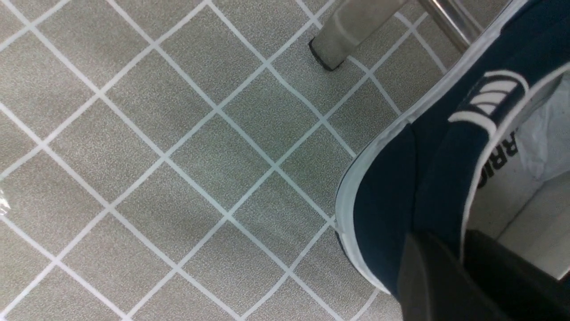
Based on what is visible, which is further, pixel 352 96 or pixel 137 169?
pixel 352 96

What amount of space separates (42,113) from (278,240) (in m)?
0.145

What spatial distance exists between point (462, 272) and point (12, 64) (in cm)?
23.1

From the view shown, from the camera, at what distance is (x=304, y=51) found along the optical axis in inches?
9.48

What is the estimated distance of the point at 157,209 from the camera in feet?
0.733

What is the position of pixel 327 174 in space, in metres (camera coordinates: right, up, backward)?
(0.025, -0.005, -0.244)

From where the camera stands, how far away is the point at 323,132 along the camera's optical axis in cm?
24.3

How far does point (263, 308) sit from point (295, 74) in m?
0.139

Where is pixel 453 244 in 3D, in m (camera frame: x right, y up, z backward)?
(0.042, -0.020, -0.102)

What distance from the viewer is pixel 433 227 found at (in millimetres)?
104

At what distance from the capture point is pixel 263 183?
0.236 m

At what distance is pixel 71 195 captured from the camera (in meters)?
0.214

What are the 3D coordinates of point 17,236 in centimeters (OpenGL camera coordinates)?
(-14.0, -3.7, -20.9)

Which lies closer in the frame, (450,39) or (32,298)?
(32,298)

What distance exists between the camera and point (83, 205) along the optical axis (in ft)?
0.706

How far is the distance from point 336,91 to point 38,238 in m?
0.183

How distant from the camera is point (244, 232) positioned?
23.2 centimetres

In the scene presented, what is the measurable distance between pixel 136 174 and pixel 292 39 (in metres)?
0.118

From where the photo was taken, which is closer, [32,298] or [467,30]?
[32,298]

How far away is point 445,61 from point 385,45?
0.042 meters

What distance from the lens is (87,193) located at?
0.216 meters
